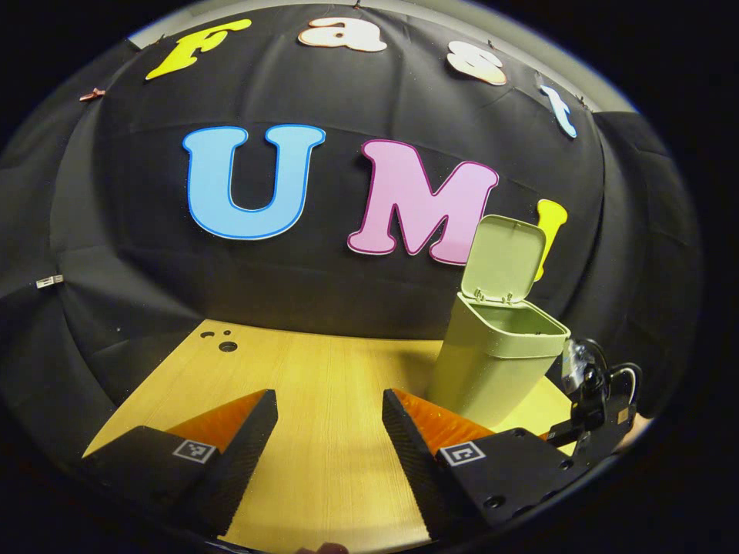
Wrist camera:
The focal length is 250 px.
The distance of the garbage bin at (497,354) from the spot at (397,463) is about 0.260 m.
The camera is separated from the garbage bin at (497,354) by 0.311 m.
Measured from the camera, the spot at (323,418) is 0.382 m away.
